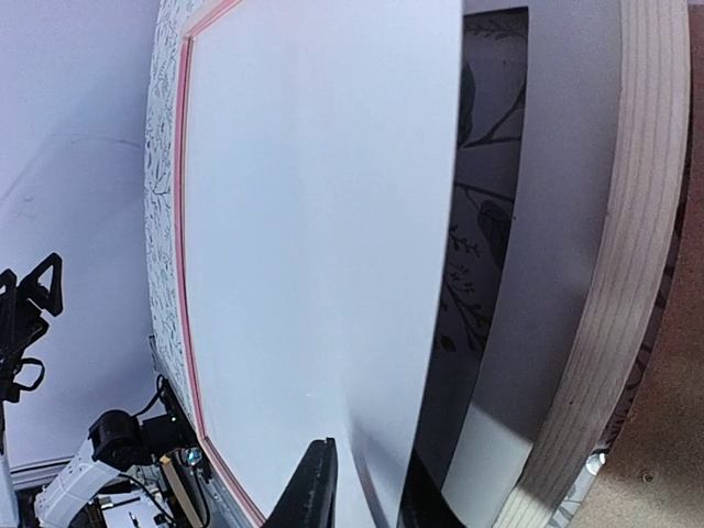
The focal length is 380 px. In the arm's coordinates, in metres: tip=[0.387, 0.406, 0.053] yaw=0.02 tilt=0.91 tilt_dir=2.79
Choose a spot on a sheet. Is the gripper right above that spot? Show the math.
Sheet: pixel (320, 220)
Where the gripper would land: (453, 400)
Offset right in the image: about -0.064 m
Offset up in the image: about 0.060 m
Image right, in the arm's axes = (cos(yaw), sin(yaw)) = (cos(0.02), sin(0.02)) = (1.000, 0.020)
Image up, in the arm's axes = (-sin(yaw), cos(yaw)) = (-0.020, 1.000)
Move = offset right * image right + offset up * image up = -0.064 * (1.000, 0.020) + 0.060 * (-0.020, 1.000) = (-0.065, 0.059) m
Target = tip + move = (0.387, 0.406) + (-0.065, 0.059) = (0.322, 0.465) m
Length of the move = sqrt((-0.065)^2 + 0.059^2) = 0.088 m
Lined up (within 0.02 m)? 0.088 >= 0.02, so no
